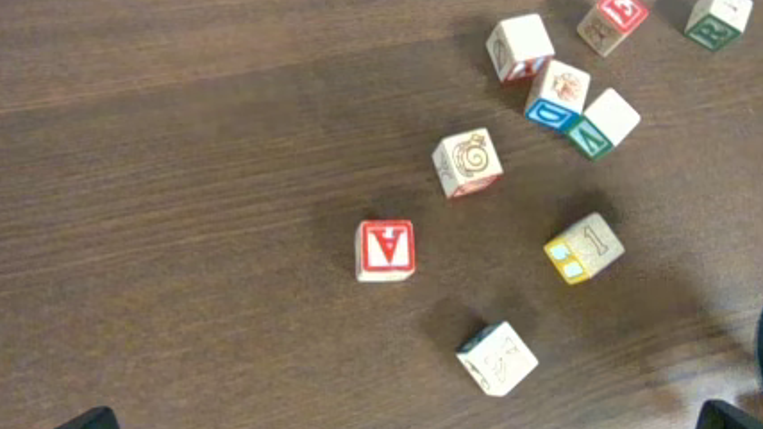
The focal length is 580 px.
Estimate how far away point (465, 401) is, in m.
0.346
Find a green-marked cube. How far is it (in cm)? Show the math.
Location: (719, 18)
Endpoints: (695, 6), (743, 30)
Apparent span = sqrt((743 - 695)**2 + (30 - 6)**2) = 54 px
True span ~ 4.0 cm
Depth = focal length * true span / apparent span = 580 * 4.0 / 54 = 43.0 cm
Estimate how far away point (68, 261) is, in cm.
32.2
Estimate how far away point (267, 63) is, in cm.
37.5
